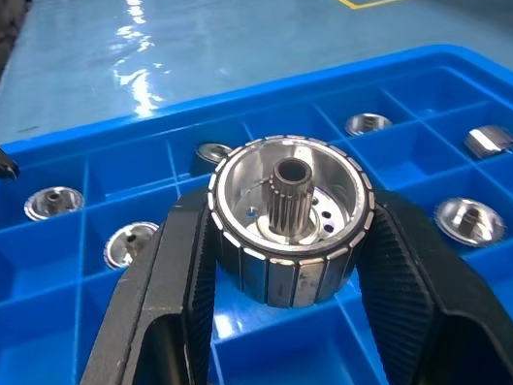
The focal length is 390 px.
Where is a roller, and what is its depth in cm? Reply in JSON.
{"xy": [291, 207], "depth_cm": 7.8}
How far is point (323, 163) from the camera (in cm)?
9.0
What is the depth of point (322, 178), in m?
0.09
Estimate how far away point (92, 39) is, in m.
0.55
